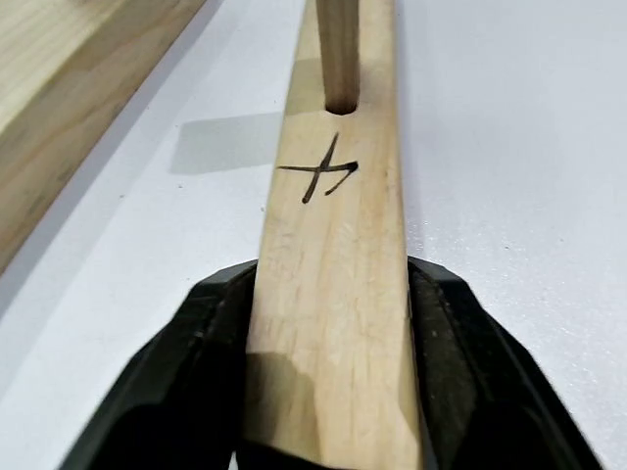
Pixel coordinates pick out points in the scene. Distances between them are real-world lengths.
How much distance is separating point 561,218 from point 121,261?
0.152 meters

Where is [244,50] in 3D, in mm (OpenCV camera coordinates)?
(-40, -97, 145)

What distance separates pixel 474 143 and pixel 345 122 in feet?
0.174

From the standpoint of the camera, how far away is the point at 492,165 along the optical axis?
4.41 inches

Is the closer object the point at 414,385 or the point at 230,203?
the point at 414,385

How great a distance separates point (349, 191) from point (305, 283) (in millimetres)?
32

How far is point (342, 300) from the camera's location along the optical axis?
0.076 meters

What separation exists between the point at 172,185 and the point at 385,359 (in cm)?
10.0

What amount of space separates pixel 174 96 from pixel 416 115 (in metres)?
0.107

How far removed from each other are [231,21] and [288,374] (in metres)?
0.178

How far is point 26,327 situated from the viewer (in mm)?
94

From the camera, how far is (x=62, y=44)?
10.7 cm

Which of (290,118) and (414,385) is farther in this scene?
(290,118)

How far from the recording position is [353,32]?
83mm

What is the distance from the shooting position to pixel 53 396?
85mm

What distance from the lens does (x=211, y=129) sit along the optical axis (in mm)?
125

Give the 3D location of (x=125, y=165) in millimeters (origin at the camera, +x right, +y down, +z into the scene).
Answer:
(-80, -34, 119)

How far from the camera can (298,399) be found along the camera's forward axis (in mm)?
67

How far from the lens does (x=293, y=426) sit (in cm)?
6.5

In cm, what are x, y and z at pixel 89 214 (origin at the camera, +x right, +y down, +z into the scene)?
(-8.7, -1.3, 11.0)

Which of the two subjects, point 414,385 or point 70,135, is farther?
point 70,135
